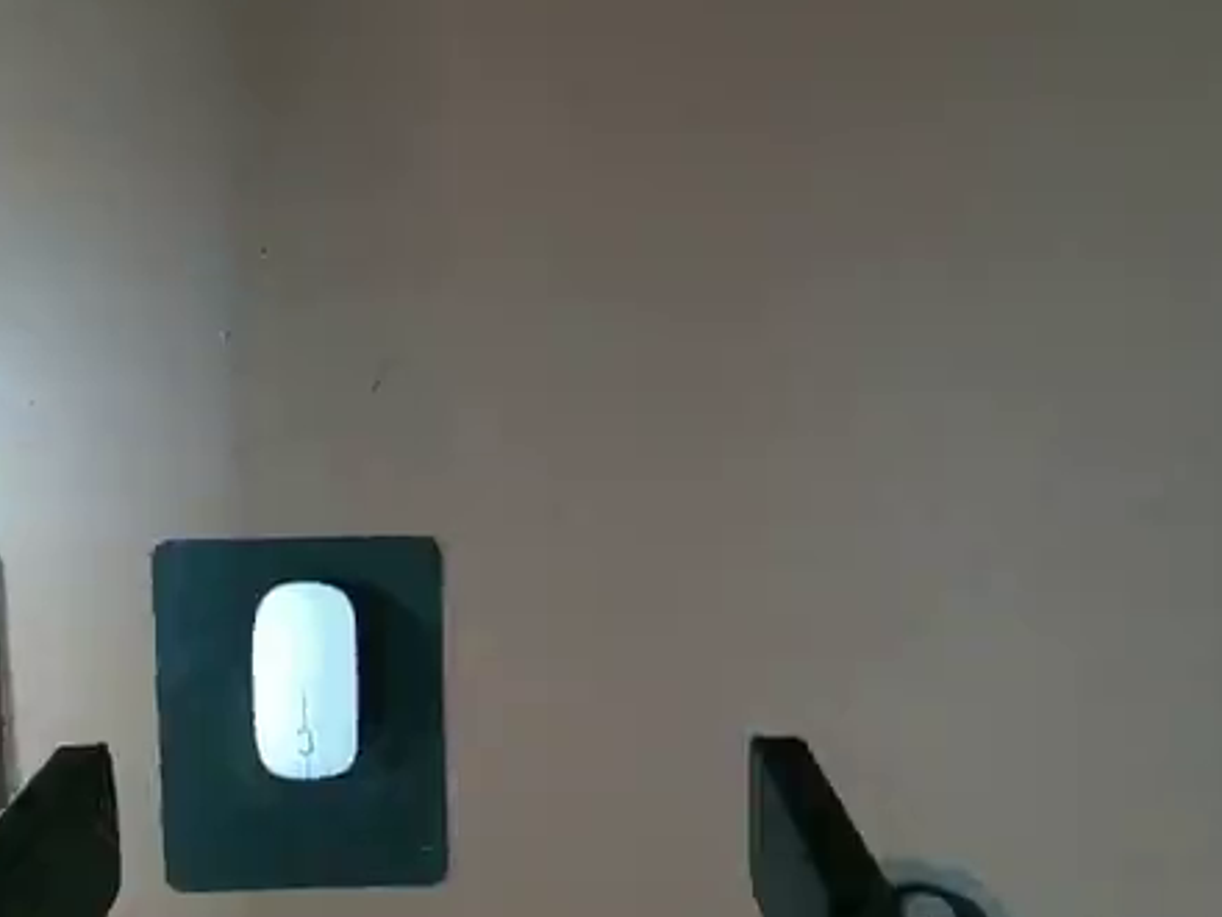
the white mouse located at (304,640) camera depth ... 58.2 cm.
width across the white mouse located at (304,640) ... 5.6 cm.
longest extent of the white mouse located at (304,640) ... 11.0 cm.
